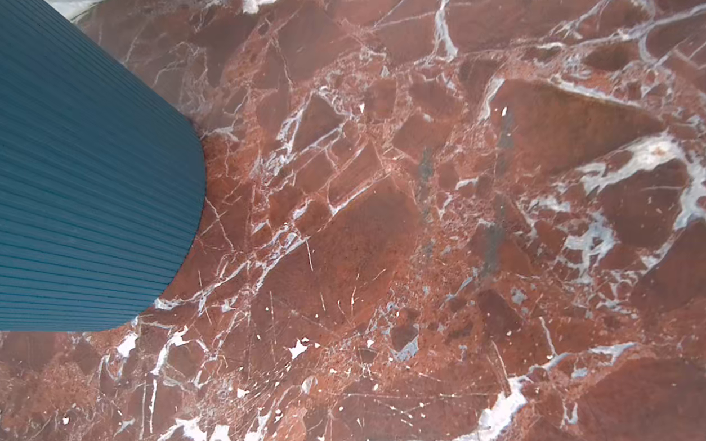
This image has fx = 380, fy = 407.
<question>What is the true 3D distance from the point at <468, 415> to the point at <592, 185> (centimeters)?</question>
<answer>Approximately 13.8 cm.</answer>
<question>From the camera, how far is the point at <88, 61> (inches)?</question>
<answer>Somewhere near 10.7 in.</answer>
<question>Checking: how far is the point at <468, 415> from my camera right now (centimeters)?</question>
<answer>Roughly 19.0 cm from the viewpoint.</answer>
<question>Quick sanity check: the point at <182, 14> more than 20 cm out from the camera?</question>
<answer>yep</answer>
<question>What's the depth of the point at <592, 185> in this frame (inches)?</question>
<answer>7.8 in from the camera.</answer>
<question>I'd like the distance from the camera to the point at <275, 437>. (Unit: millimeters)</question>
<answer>That's 239 mm.</answer>
